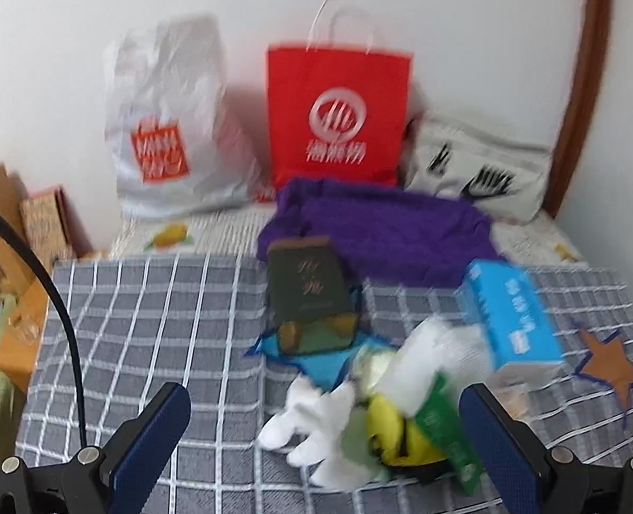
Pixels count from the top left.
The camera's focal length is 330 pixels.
The spot at x=435, y=413 has a depth from the camera of 21.5 cm.
The range from the camera to the spot at x=164, y=262 is 40.2 cm.
Comparing the spot at x=500, y=74 and the spot at x=520, y=351, the smaller distance from the camera belongs to the spot at x=520, y=351.
Taking depth into account, the spot at x=67, y=264 and the spot at x=435, y=413 are 50.2 cm apart.
